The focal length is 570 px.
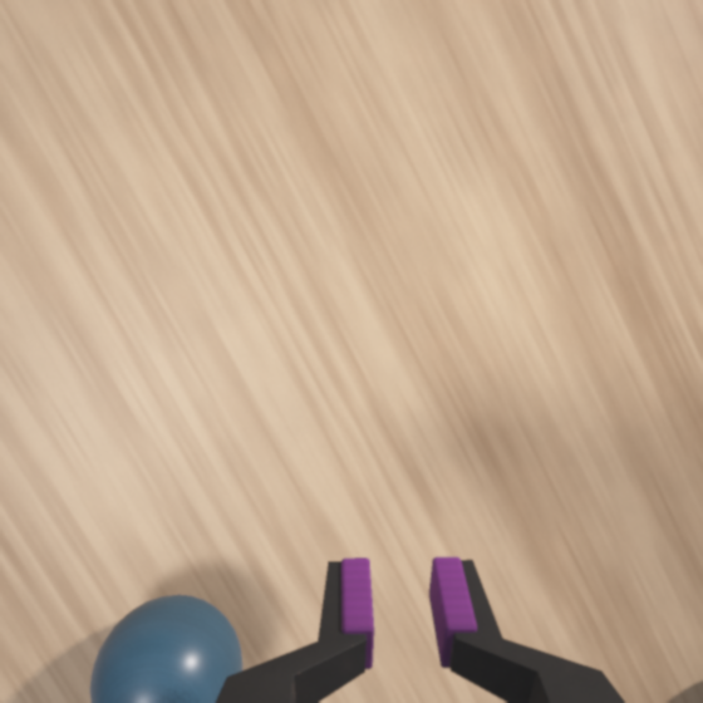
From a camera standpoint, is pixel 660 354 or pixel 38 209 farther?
pixel 660 354

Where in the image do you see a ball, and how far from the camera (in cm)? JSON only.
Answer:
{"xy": [167, 654], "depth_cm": 20.4}

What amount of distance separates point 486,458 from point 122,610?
0.568 ft

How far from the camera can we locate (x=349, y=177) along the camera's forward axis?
23.7 centimetres

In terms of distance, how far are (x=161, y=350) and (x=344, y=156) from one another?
0.364ft

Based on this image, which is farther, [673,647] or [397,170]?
[673,647]

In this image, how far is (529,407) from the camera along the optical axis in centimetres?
25.1

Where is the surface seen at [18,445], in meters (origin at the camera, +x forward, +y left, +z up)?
(0.241, 0.140, -0.039)

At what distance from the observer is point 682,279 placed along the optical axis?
0.816 feet

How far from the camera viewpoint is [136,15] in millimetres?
226

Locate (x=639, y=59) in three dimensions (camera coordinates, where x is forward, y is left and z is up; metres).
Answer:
(0.238, -0.120, 0.121)

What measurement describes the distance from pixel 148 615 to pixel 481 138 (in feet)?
0.755

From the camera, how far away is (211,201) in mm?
235

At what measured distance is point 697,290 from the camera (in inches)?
9.83

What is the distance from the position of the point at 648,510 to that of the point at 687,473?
24 mm

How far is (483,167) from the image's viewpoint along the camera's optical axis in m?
0.239

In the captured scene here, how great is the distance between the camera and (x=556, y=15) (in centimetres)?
23.4
